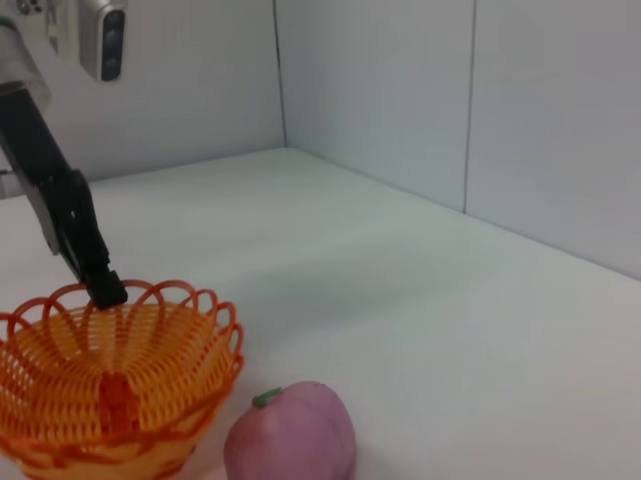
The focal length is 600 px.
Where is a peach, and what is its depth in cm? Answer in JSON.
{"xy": [290, 436], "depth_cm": 27.4}
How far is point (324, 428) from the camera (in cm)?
27.8
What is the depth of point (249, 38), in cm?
85.1
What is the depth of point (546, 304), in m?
0.45
